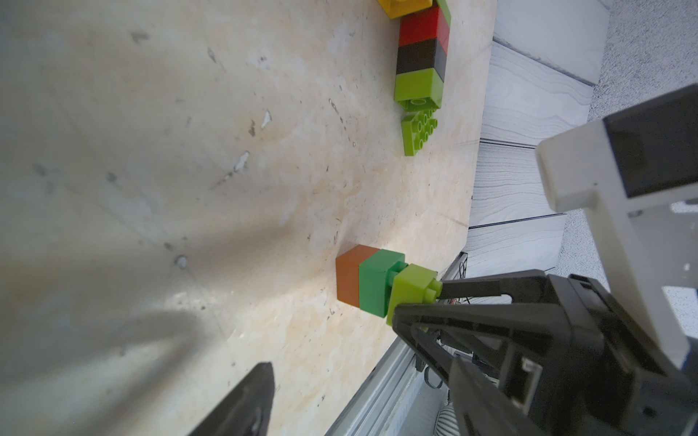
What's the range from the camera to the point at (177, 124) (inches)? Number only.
3.1
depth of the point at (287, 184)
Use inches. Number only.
4.8
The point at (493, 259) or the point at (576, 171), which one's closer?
point at (576, 171)
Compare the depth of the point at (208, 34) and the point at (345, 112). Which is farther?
point at (345, 112)
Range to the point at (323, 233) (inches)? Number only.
5.9
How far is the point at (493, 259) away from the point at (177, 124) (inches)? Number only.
28.3
